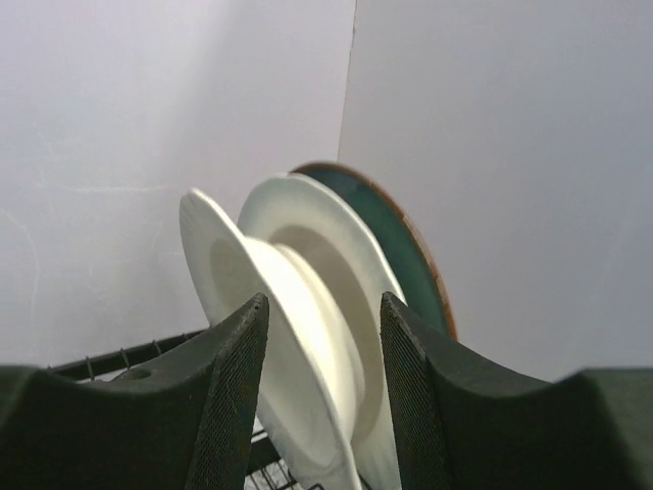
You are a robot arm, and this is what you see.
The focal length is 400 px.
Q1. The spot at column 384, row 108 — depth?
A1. 21.6 in

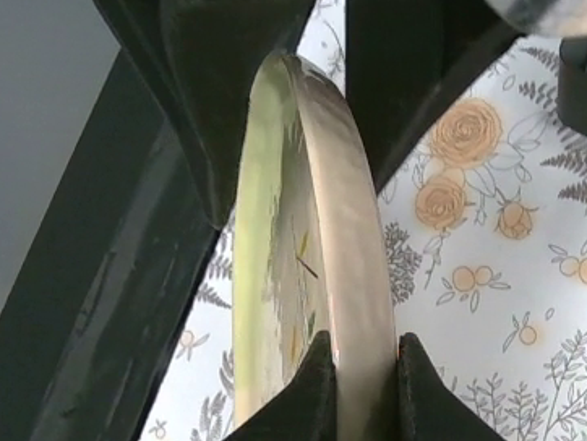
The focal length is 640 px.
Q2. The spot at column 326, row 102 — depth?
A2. 5.9 in

